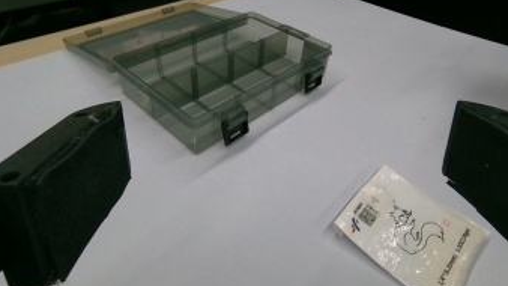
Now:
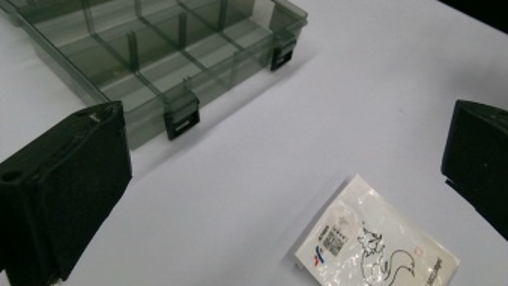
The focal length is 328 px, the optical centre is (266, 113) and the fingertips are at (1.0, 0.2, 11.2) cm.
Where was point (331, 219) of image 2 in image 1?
[364, 198]
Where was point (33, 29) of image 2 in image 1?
[126, 71]
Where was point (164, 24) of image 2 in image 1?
[216, 63]
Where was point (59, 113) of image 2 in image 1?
[140, 134]
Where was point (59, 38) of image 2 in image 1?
[139, 80]
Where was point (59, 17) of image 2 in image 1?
[140, 64]
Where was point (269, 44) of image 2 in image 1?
[301, 69]
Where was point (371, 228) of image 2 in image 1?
[402, 205]
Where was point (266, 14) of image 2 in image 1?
[297, 52]
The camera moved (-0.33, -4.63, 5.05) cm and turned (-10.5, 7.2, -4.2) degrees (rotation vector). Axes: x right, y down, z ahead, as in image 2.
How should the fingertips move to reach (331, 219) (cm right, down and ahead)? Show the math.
Same point in image 1: (364, 198)
Lens distortion: small
Corrected for the turn = (364, 198) rotated by (10.5, -7.2, 4.2) degrees = (314, 140)
Disparity in y = 140 - 219 = -79 px
Pixels from centre = 140 - 113 = 27 px
Depth = (focal length * move down - pixels from centre * move ahead) / disparity = (328 * (-4.63) - 27 * 5.05) / (-79) = (-1518.64 - 136.35) / (-79) = -1654.99 / (-79) = 20.9 cm
Right of the camera = (x - centre x) * depth / focal length = (331 - 266) * 20.9 / 328 = 4.1 cm
Down from the camera = (y - centre y) * depth / focal length = (219 - 113) * 20.9 / 328 = 6.8 cm
From the fingertips = (right, down, depth) - fingertips = (4.1, 6.8, 20.9) - (1.0, 0.2, 11.2) = (3.1, 6.6, 9.7) cm
Is that point where the fingertips would close? no
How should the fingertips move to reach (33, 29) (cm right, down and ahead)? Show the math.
Same point in image 1: (126, 71)
Lens distortion: small
Corrected for the turn = (126, 71) rotated by (10.5, -7.2, 4.2) degrees = (72, -11)
Disparity in y = -11 - 29 = -40 px
Pixels from centre = -11 - 113 = -124 px
Depth = (focal length * move down - pixels from centre * move ahead) / disparity = (328 * (-4.63) - (-124) * 5.05) / (-40) = (-1518.64 - (-626.2)) / (-40) = -892.44 / (-40) = 22.3 cm
Right of the camera: about -16.0 cm
Down from the camera: about -5.8 cm
From the fingertips = (right, down, depth) - fingertips = (-16.0, -5.8, 22.3) - (1.0, 0.2, 11.2) = (-17.0, -6.0, 11.1) cm
Is that point where the fingertips would close? no
